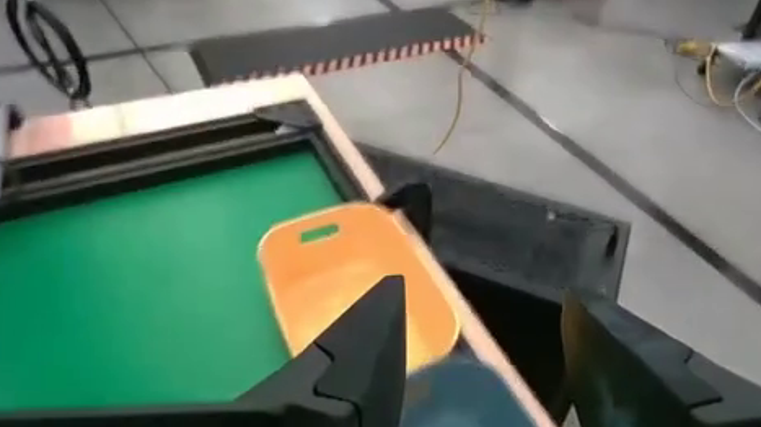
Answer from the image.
What's the left-right separation from the fingertips to the pale orange tray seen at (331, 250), in millimetres? Digits only. Positive means right. Answer: -99
Is the gripper going to be short of the pale orange tray even after moving 500mm in the direction it points? Answer: Nope.
